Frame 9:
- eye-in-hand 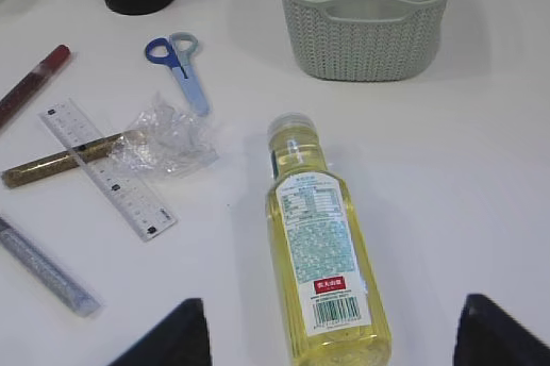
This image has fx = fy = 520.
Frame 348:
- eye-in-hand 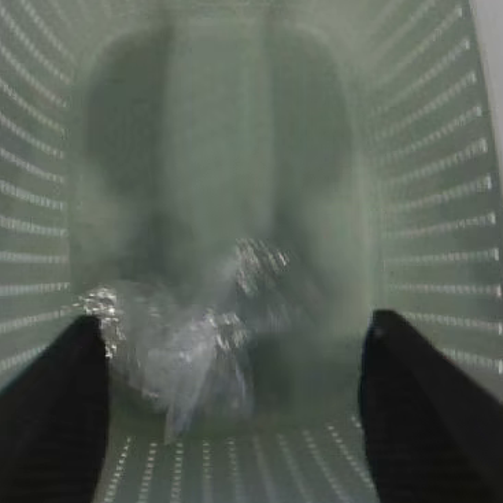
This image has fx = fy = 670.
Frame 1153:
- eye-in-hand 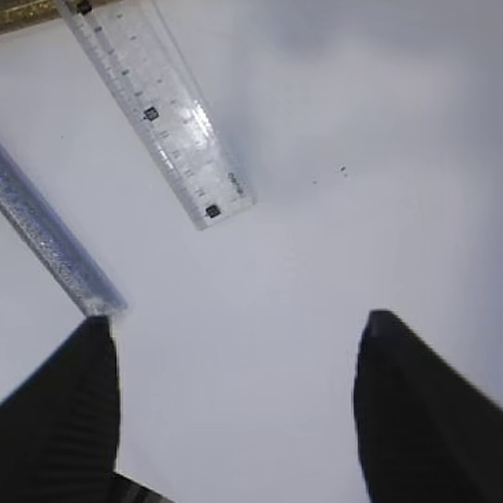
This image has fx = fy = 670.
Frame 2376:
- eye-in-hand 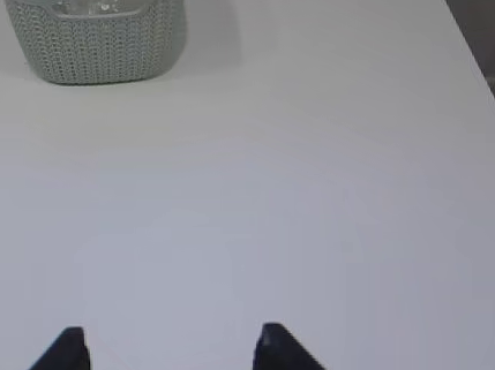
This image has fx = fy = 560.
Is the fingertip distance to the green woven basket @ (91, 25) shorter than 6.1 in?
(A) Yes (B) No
B
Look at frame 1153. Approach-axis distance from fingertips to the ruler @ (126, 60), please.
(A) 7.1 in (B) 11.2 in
A
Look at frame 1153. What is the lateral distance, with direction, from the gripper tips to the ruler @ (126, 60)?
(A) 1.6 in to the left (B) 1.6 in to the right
A
